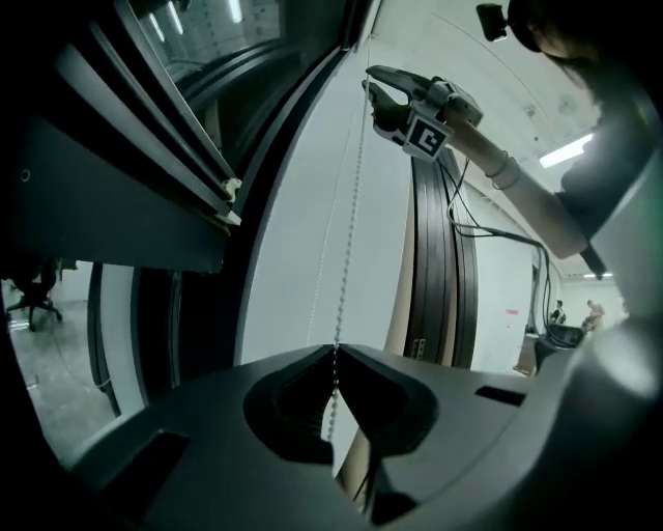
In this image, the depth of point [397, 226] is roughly 279 mm.
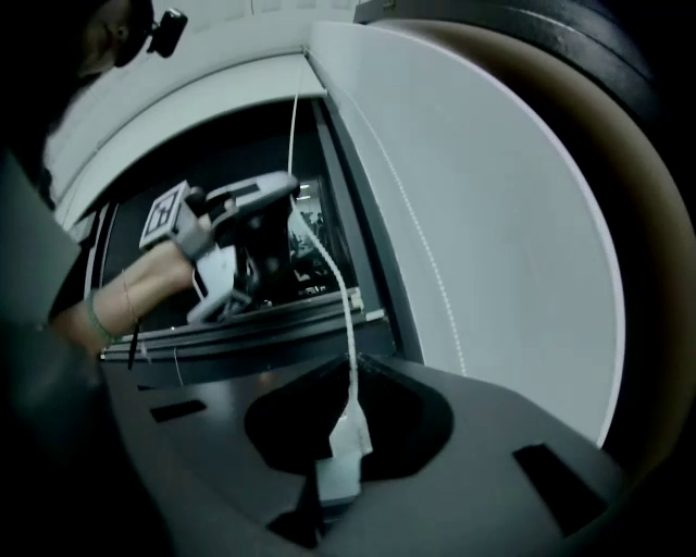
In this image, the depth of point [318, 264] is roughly 305 mm.
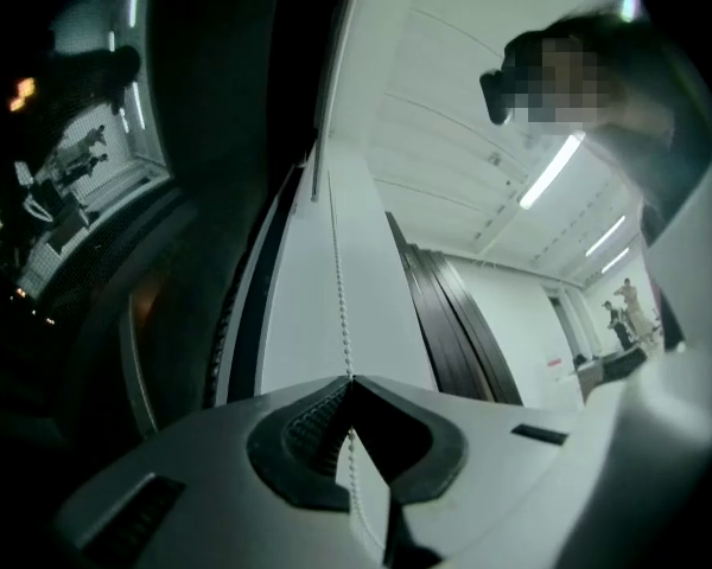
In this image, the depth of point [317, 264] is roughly 325 mm.
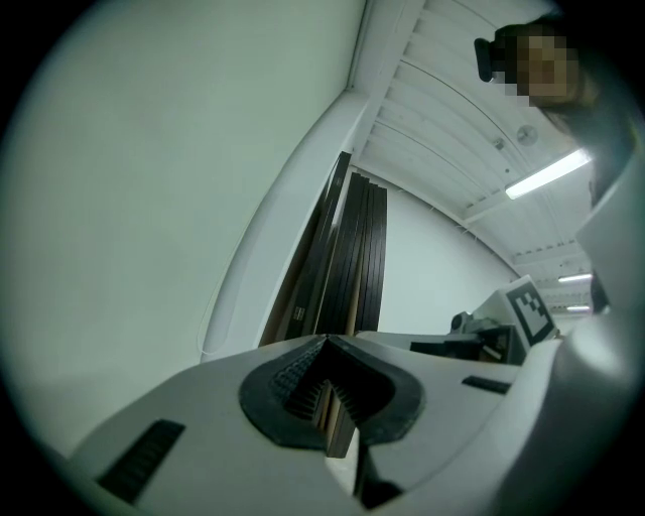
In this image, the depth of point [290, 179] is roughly 646 mm.
